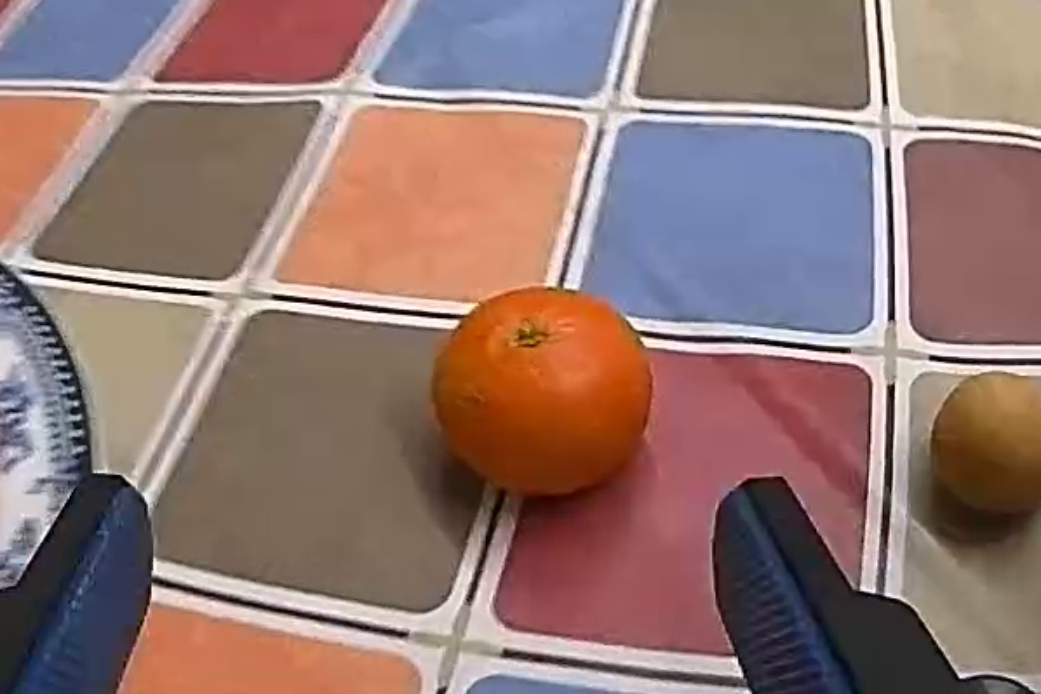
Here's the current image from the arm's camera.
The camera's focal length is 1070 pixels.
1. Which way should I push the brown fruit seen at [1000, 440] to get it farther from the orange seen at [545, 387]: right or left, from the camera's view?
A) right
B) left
A)
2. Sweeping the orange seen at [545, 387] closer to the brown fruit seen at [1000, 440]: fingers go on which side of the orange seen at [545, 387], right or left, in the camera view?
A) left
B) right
A)
